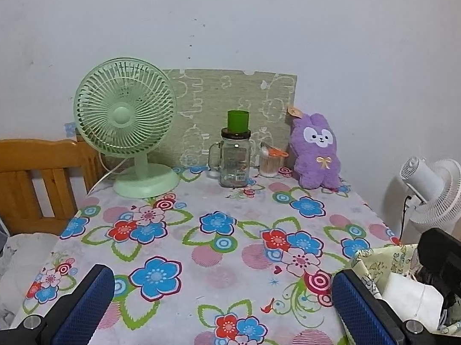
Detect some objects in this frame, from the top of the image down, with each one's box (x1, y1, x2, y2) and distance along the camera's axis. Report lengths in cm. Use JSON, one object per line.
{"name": "green desk fan", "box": [74, 58, 179, 198], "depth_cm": 46.0}
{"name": "green patterned board", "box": [150, 69, 297, 167], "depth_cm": 69.4}
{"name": "purple plush toy", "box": [289, 113, 341, 189], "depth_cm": 66.5}
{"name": "small glass jar", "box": [208, 128, 251, 188], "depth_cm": 64.0}
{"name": "small glass jar", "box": [259, 143, 288, 177], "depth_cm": 69.7}
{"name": "white tissue roll", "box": [381, 273, 444, 333], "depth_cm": 23.9}

